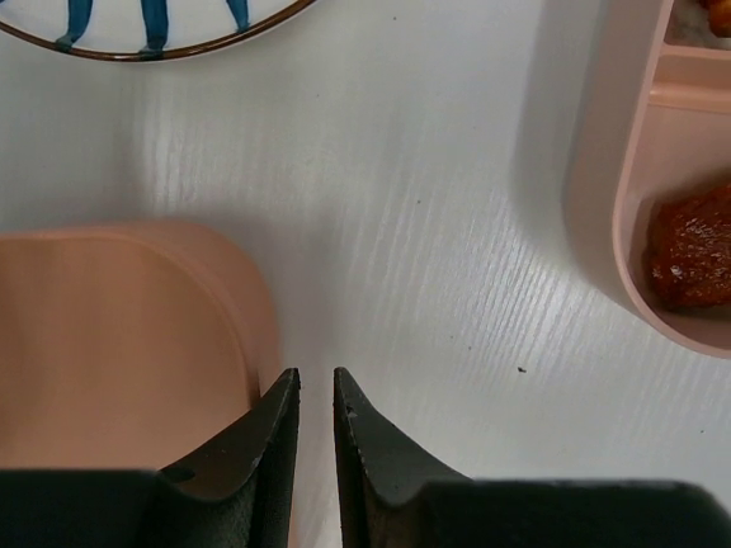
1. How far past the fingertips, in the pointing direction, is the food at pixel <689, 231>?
0.028 m.
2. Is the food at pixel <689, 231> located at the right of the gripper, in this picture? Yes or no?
Yes.
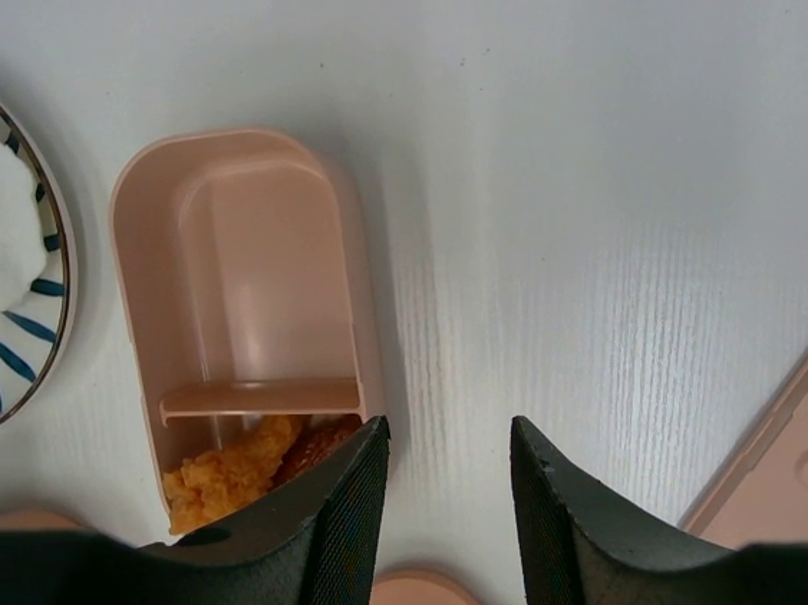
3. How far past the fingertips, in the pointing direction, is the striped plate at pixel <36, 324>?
0.111 m.
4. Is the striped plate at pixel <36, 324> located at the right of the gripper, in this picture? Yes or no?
No.
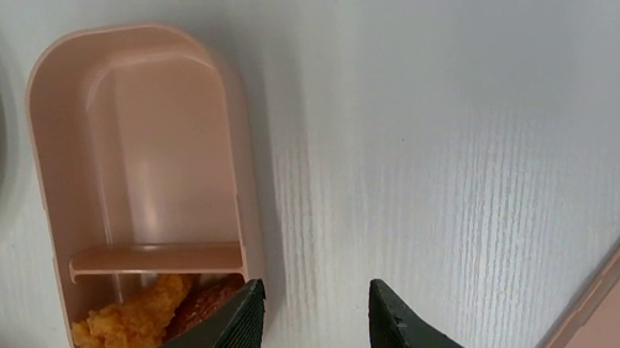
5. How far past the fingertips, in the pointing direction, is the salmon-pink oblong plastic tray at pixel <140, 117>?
0.134 m.
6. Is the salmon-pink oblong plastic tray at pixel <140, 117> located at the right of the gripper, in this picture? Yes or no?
No.
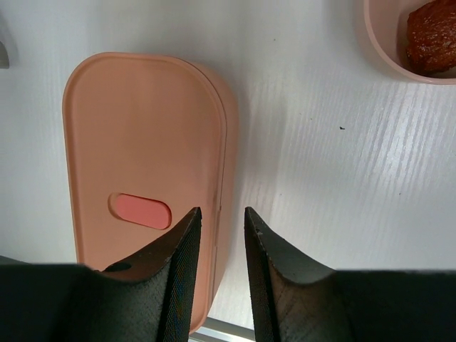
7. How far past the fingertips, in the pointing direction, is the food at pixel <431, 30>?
0.063 m.
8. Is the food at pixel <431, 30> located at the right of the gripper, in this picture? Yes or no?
Yes.
